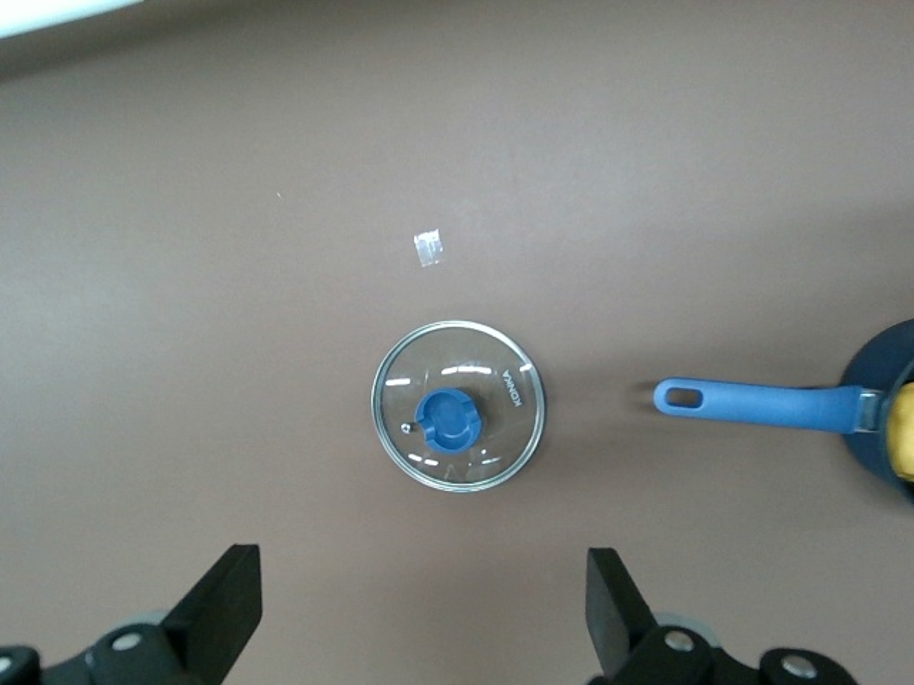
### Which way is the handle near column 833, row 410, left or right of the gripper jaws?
Right.

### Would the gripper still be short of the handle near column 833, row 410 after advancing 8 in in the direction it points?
Yes.

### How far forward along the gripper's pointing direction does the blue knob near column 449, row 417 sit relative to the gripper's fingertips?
About 13.1 in.

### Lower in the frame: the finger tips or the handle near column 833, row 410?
The finger tips.

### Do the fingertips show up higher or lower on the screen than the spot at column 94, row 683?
Higher.

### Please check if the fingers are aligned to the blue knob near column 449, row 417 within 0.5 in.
No.

